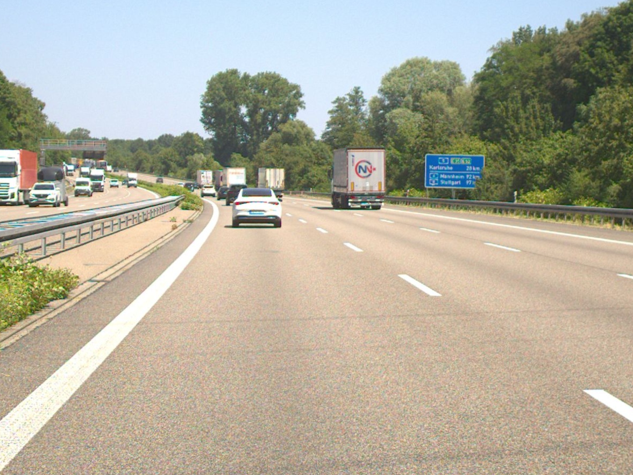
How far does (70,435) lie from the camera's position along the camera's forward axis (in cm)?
1105

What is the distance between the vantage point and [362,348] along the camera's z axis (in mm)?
17212

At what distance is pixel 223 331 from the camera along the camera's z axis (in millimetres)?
19064

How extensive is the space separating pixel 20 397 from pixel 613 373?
16.1 ft

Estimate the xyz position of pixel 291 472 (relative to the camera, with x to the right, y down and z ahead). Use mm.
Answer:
(-130, 1229, 9749)

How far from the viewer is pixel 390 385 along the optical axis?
1401cm

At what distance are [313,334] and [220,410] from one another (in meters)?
6.36

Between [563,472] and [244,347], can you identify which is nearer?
[563,472]

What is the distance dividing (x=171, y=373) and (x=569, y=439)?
4.56 meters

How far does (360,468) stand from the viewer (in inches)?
391

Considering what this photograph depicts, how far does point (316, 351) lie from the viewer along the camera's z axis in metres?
16.9

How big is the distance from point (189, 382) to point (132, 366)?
4.15ft

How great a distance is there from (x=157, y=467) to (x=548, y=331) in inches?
389

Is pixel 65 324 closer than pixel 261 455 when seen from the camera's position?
No

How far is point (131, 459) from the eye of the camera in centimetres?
1023

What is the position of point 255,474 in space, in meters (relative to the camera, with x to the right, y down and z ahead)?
(-0.33, 1.25, 9.77)

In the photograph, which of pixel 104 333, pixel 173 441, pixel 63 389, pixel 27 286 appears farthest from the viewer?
pixel 27 286

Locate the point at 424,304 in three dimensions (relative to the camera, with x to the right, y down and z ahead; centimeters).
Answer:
(136, 84, 2338)

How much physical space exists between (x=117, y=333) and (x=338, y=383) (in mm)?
4955

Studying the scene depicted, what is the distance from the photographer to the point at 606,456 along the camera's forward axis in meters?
10.4

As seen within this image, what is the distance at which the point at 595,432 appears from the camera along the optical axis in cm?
1144

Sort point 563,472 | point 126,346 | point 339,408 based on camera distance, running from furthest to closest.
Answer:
point 126,346, point 339,408, point 563,472

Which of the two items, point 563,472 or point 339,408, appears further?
point 339,408
